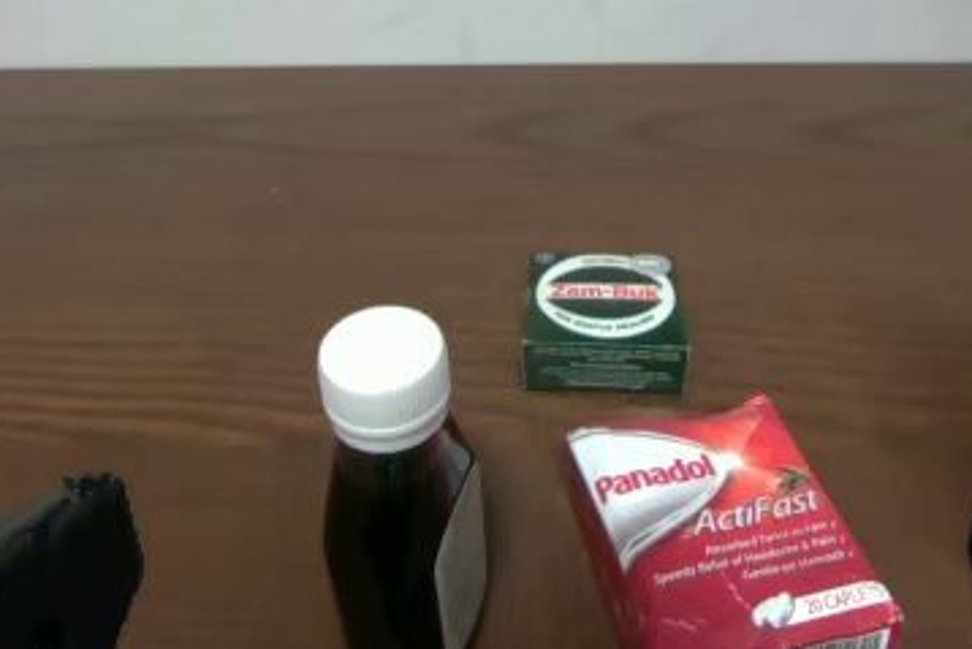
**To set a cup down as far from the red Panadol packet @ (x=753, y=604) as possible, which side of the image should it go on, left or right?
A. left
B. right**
A

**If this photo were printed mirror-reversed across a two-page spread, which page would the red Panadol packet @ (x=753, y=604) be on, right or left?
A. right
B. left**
B

